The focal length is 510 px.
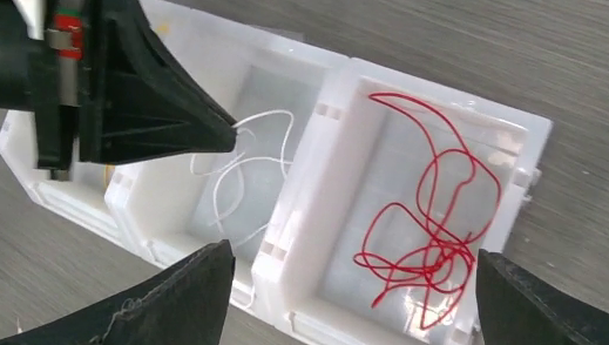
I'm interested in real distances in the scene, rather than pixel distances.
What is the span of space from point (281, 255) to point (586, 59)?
0.239 m

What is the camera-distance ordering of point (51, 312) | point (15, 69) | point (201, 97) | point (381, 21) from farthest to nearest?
point (51, 312), point (381, 21), point (201, 97), point (15, 69)

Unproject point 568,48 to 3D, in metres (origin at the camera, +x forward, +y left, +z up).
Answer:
(0.330, -0.179, 0.084)

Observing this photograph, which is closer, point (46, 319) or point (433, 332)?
point (433, 332)

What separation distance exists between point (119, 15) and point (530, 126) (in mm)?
204

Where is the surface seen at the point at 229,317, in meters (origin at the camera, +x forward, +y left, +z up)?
(0.398, 0.057, -0.113)

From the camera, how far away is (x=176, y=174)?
15.21 inches

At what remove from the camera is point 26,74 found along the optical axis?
23.3 centimetres

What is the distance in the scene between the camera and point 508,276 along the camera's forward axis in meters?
0.114

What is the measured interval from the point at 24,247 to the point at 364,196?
1.070 feet

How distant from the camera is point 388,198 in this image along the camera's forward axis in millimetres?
360

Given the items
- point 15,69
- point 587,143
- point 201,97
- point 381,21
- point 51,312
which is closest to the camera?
point 15,69

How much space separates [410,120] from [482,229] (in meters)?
0.093

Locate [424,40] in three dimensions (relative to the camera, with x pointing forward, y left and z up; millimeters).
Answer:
(371, -89, 97)

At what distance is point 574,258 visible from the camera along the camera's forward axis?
308 mm

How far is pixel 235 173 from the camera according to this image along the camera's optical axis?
1.356ft

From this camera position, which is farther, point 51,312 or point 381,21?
point 51,312

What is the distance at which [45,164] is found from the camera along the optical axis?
258mm

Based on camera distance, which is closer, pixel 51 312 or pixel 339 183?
pixel 339 183

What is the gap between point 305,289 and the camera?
34.6cm

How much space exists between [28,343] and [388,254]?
29.3cm

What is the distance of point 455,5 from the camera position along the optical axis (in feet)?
1.199

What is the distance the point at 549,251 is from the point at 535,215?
1.01 inches
